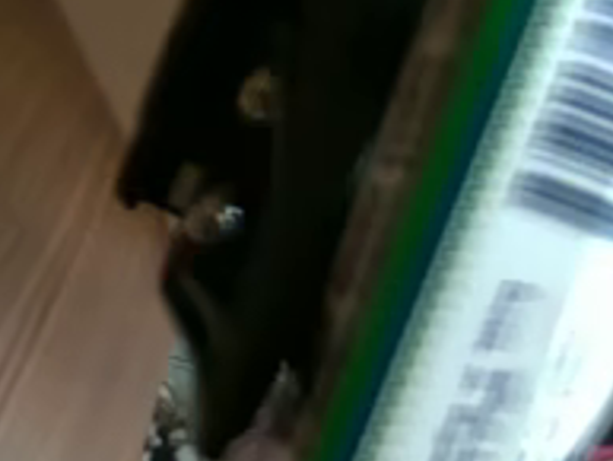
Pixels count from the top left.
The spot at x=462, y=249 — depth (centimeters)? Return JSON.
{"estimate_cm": 6}
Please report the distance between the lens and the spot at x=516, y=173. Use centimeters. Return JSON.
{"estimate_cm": 6}
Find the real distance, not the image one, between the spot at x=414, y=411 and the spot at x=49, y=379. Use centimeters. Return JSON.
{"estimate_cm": 63}
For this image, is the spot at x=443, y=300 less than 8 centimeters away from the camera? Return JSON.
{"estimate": true}
